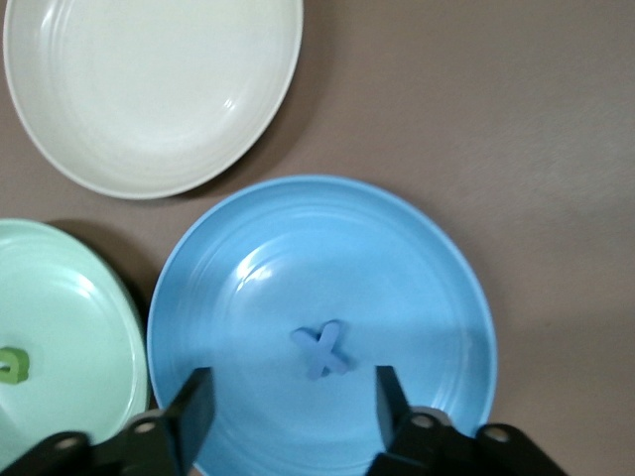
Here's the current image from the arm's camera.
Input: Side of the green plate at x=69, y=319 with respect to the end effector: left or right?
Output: left
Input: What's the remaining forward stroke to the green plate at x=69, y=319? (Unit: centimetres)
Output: 12.1
